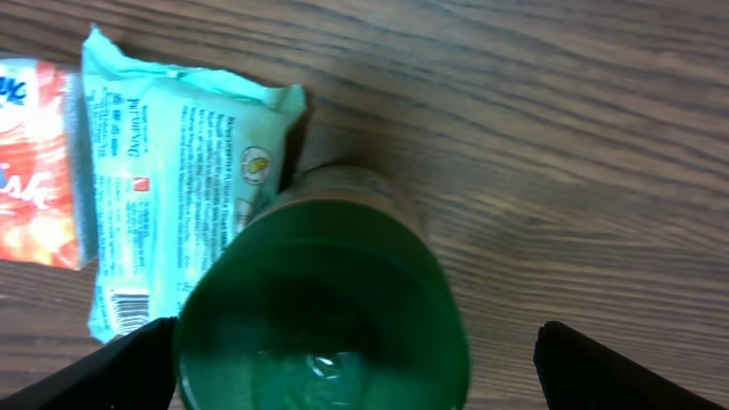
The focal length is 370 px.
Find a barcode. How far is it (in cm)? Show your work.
Position in the image: (130, 305)
Opposite edges: (114, 313), (148, 313)
Size in pixels = 148 - 114 = 34 px
Actual size ~ 1.4 cm
Distance from the camera = focal length * actual size / size in pixels = 370 * 1.4 / 34 = 15.2 cm
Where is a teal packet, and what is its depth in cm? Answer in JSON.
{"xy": [188, 124], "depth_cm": 12.1}
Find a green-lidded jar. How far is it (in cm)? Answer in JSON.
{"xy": [320, 329], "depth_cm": 7.7}
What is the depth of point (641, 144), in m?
0.147
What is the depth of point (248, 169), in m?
0.124
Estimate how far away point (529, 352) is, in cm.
17.3
